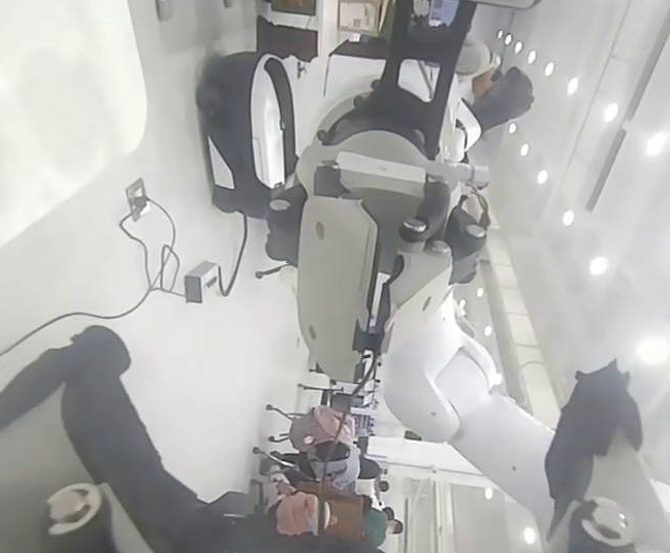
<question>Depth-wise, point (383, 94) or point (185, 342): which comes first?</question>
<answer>Point (383, 94)</answer>
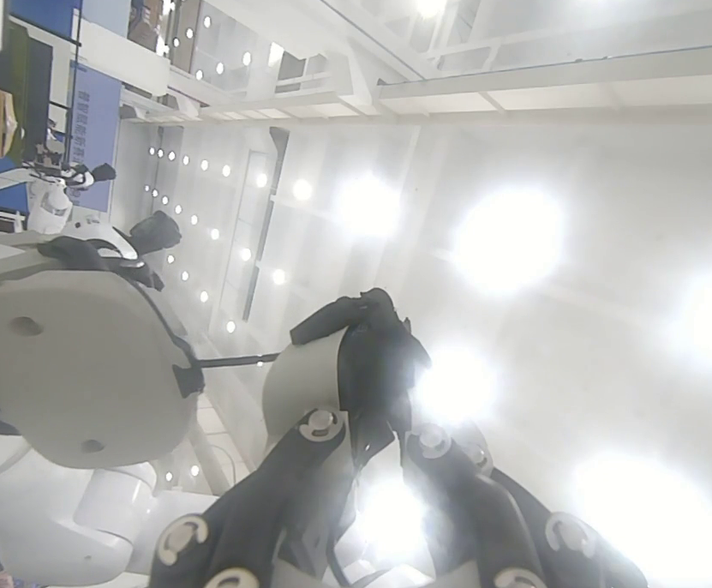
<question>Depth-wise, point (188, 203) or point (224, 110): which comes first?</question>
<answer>Point (224, 110)</answer>
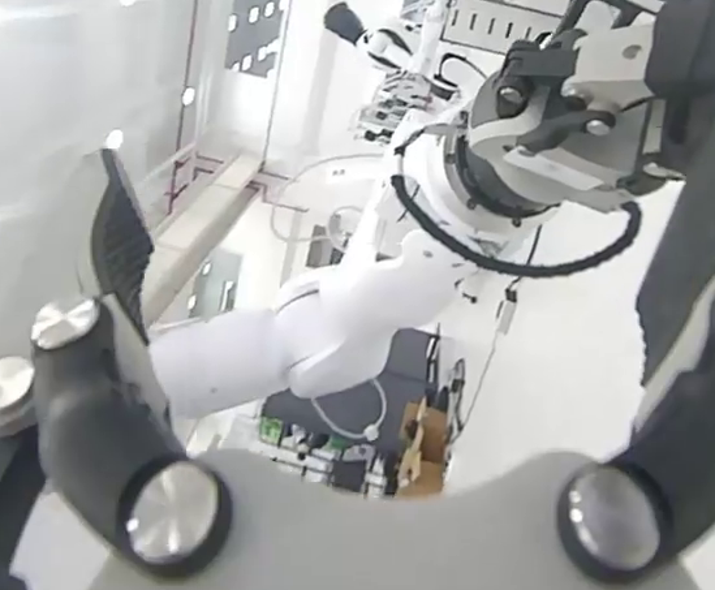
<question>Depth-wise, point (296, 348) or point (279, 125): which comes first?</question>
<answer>Point (296, 348)</answer>
